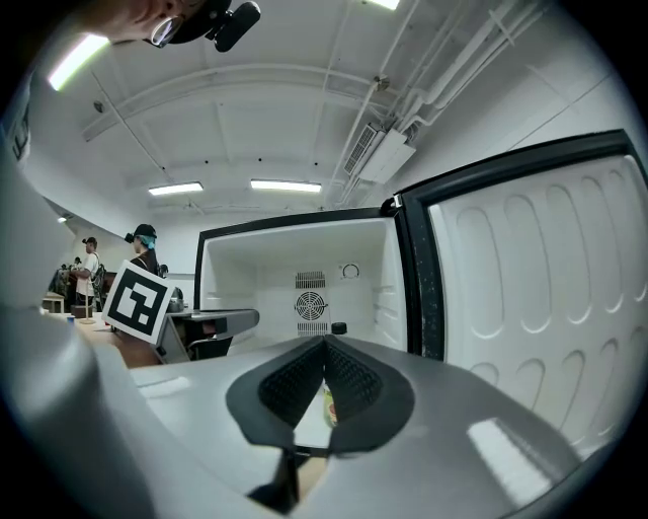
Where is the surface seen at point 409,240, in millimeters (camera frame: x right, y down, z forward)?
(115, -23, 189)

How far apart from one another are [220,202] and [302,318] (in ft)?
12.954

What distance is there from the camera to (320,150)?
2.424 metres

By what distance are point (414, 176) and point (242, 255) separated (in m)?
2.708

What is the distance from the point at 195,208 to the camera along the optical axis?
2.954 metres

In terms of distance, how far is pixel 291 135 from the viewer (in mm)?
2070

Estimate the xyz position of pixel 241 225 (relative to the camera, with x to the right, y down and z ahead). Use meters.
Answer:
(-0.160, -0.063, 0.274)

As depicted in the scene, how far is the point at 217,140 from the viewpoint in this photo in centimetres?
187.7

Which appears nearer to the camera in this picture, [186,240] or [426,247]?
[426,247]

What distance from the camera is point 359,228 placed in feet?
0.848

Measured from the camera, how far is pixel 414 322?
174mm

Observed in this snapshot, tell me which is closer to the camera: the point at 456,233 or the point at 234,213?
the point at 456,233

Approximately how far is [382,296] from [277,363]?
0.278m

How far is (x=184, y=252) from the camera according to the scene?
3.111 meters

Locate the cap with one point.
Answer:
(338,327)

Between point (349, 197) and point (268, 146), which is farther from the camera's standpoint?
point (349, 197)

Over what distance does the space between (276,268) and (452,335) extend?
0.448 meters

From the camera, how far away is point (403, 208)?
195 mm
